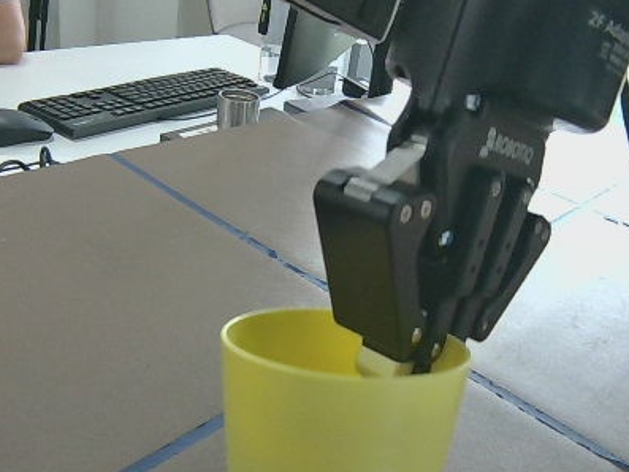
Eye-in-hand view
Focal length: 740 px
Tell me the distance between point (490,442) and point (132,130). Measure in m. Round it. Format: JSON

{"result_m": 0.82}

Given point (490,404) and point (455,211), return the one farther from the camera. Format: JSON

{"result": "point (490,404)"}

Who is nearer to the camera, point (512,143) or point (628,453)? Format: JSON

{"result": "point (512,143)"}

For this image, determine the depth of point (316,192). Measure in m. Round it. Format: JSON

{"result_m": 0.22}

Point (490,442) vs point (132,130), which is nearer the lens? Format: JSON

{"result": "point (490,442)"}

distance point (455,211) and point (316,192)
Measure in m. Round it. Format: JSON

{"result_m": 0.04}

